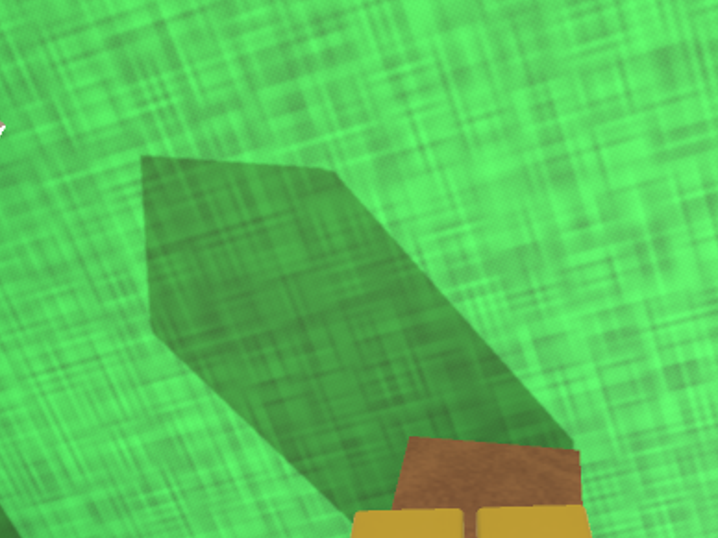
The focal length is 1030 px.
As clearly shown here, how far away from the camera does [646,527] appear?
196 mm

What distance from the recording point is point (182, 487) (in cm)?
21.0

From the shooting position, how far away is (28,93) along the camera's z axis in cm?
18.5

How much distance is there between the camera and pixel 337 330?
192mm

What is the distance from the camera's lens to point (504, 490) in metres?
0.179

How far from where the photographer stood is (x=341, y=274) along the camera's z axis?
18.8cm

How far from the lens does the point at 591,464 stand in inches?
7.60

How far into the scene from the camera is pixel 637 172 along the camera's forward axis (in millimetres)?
171

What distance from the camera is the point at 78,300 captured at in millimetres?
199
